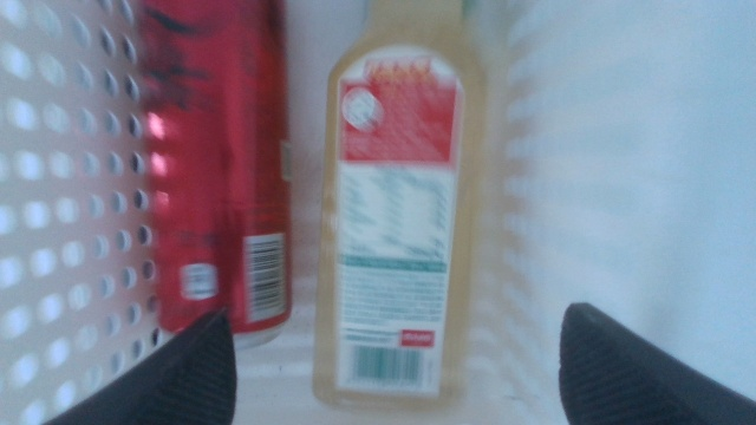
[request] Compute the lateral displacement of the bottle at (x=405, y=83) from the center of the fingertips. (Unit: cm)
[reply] Right 0.6 cm.
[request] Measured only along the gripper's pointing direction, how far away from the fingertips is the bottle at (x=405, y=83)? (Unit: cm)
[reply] 9.7 cm.
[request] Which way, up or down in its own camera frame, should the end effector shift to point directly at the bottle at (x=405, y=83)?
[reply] Up.
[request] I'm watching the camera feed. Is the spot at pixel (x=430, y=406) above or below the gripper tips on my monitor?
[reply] Below.
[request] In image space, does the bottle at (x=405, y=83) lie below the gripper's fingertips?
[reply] No.
